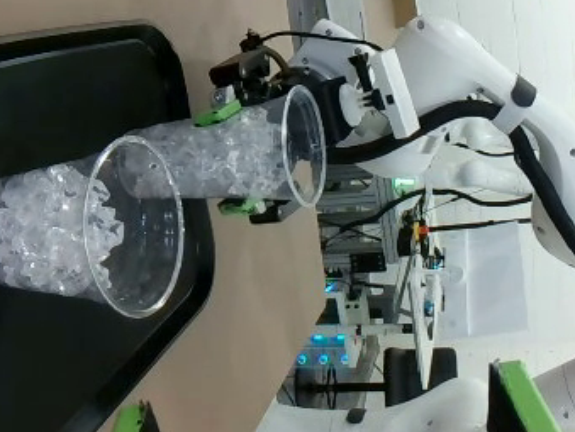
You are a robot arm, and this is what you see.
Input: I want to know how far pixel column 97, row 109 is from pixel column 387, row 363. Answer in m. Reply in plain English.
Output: 3.26 m or so.
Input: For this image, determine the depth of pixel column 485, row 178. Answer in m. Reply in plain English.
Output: It's roughly 2.49 m from the lens.
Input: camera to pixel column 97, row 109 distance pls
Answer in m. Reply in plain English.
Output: 0.45 m from the camera.
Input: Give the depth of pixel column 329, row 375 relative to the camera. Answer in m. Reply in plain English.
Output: Estimated at 3.67 m.
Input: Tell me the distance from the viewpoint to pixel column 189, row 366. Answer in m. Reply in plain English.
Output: The camera is 0.57 m from pixel column 189, row 366.
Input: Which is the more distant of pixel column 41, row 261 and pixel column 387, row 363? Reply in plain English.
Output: It would be pixel column 387, row 363.
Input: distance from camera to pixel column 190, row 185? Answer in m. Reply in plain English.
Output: It's 0.46 m away.
